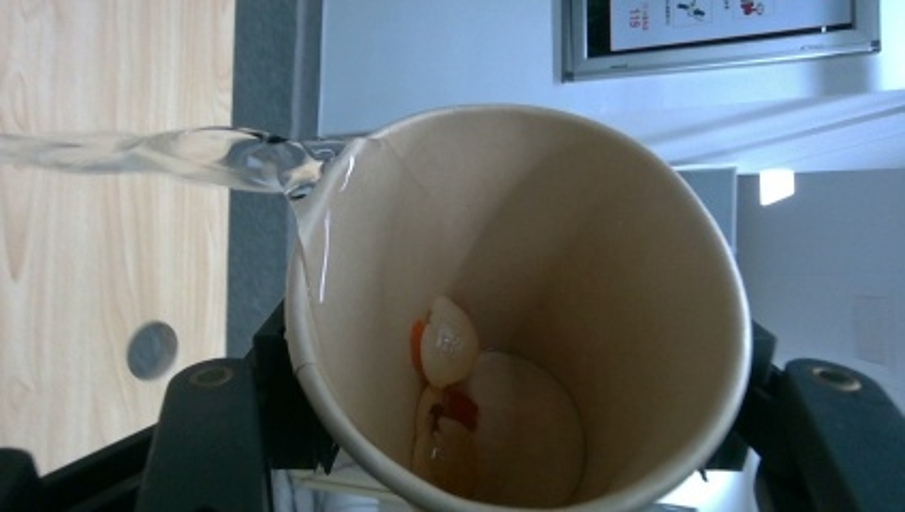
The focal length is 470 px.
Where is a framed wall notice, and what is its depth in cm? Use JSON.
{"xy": [630, 37], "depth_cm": 137.2}
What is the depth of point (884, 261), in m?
1.623
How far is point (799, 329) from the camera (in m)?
1.754
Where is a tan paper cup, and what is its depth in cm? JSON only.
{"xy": [498, 208], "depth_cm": 12.3}
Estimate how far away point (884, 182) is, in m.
1.603
